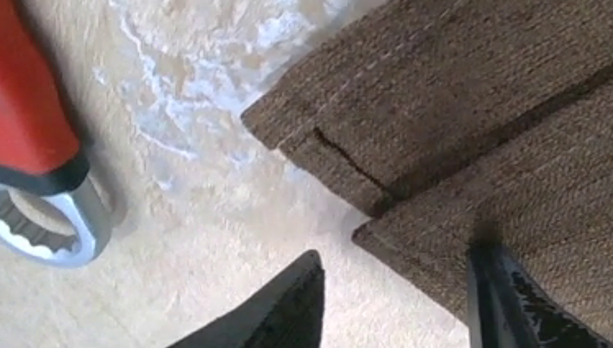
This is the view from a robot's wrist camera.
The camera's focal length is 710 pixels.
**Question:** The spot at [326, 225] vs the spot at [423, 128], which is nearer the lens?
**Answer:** The spot at [423, 128]

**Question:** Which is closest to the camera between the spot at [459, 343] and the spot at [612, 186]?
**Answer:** The spot at [612, 186]

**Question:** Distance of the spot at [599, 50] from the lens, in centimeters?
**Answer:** 10.5 cm

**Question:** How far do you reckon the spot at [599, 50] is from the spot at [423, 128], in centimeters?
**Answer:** 3.5 cm

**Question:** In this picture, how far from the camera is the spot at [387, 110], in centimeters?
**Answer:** 12.8 cm

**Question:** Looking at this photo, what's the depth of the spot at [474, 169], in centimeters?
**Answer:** 13.0 cm

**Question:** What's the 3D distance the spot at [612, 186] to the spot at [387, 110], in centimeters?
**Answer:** 4.4 cm

